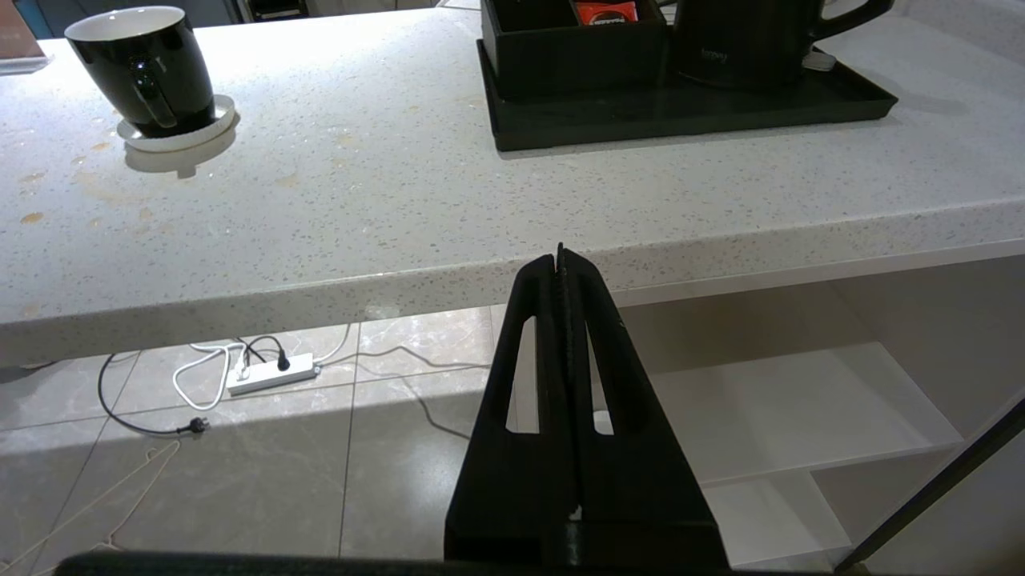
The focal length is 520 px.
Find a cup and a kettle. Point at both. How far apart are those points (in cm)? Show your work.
Cup: at (133, 42), depth ≈ 40.8 cm
Kettle: at (741, 38), depth ≈ 46.9 cm
Gap in the image plane ≈ 50.9 cm
Depth gap = 46.9 - 40.8 = 6.1 cm
Straight-line distance = √(gap in the image plane² + depth gap²) = √(50.9² + 6.1²) = 51.3 cm
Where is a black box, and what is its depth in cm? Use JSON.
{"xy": [553, 57], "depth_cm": 47.5}
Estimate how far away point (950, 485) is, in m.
0.718
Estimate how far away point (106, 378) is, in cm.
139.5
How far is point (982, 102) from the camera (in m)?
0.460
